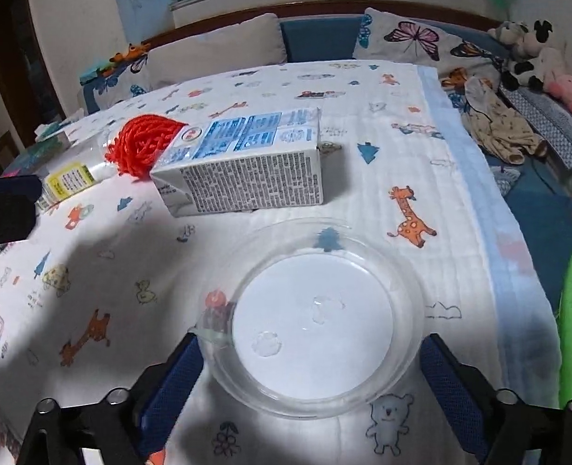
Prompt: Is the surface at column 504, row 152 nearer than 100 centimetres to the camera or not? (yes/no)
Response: yes

